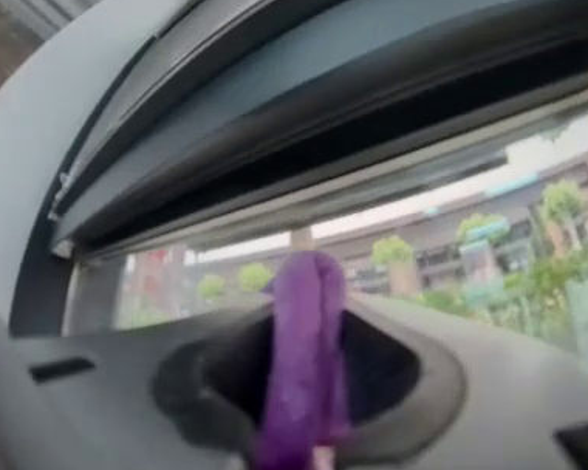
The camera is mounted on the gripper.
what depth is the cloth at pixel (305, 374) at 9.2cm
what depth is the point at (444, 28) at 5.2cm
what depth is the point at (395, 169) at 12.3cm
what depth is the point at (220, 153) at 11.8cm
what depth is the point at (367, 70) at 7.2cm
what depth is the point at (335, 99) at 8.7cm
